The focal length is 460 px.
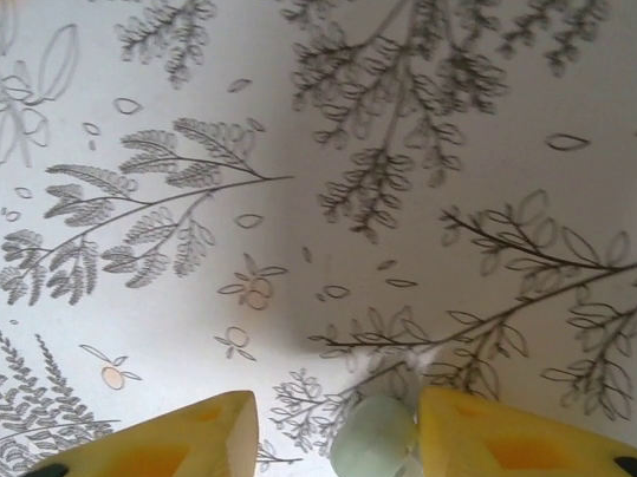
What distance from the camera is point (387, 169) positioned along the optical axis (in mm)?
82

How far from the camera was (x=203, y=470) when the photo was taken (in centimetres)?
6.3

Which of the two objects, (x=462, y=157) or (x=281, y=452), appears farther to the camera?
(x=281, y=452)

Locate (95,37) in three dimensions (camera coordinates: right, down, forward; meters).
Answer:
(-0.048, -0.043, 0.098)

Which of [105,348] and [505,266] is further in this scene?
[105,348]

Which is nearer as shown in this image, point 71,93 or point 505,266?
point 505,266

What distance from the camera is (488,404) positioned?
81 mm

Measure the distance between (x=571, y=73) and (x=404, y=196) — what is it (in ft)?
0.10

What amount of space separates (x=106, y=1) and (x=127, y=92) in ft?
0.06

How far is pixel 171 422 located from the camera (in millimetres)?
77

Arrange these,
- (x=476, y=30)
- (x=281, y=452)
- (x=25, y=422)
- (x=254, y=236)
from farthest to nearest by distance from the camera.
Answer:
(x=25, y=422), (x=281, y=452), (x=254, y=236), (x=476, y=30)

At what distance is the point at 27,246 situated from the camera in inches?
5.22

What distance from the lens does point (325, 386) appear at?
0.10 m

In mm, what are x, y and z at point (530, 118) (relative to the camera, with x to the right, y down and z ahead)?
(33, -19, 70)

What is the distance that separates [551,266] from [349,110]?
4.4cm

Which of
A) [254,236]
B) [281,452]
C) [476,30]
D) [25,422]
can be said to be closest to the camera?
[476,30]

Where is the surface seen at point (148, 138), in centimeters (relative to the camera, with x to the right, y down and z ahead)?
(-3.7, -2.2, 10.2)

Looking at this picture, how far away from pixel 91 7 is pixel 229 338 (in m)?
0.08

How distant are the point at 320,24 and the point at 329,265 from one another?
45 millimetres

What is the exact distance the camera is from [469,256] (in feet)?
0.27

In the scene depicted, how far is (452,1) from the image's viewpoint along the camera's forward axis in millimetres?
69

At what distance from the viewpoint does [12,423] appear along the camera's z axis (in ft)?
0.57

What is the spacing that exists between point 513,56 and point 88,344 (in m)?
0.13
